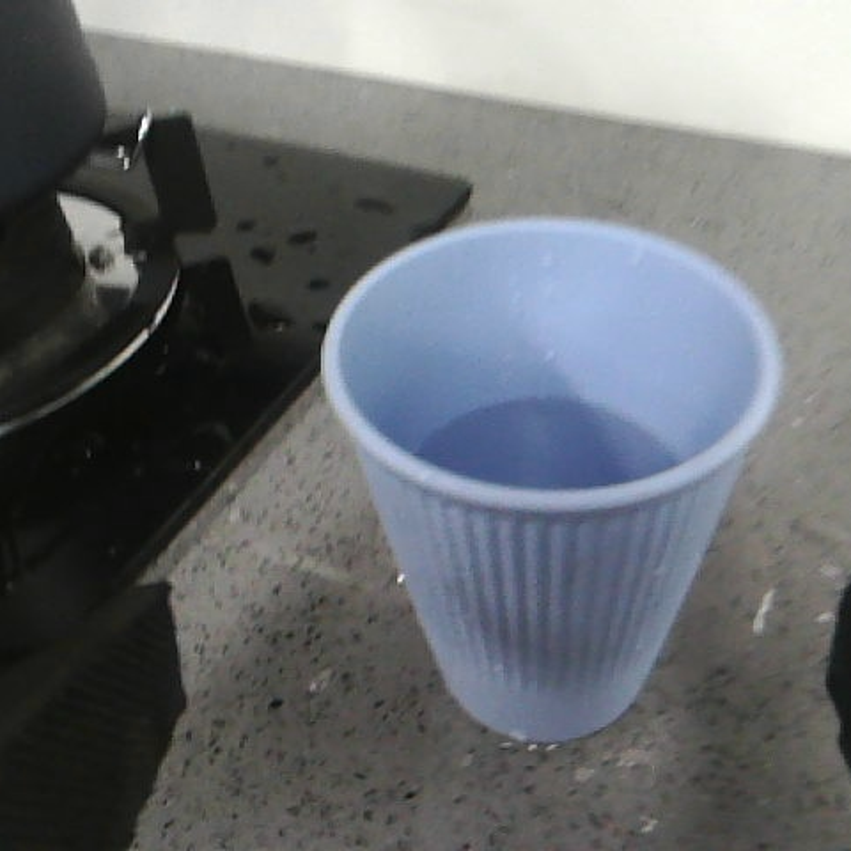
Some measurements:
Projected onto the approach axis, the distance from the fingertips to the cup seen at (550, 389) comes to 9.8 cm.
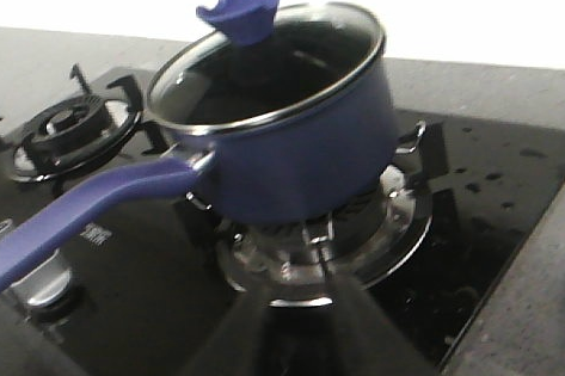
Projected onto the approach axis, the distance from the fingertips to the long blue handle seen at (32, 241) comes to 15.8 cm.
